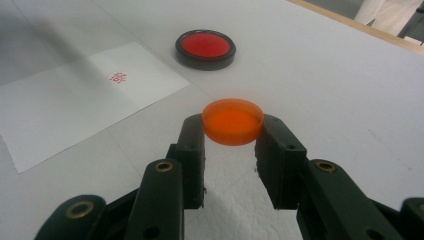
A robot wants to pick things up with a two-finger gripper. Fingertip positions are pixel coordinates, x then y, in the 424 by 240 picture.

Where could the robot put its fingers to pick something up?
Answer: [[166, 49], [243, 55]]

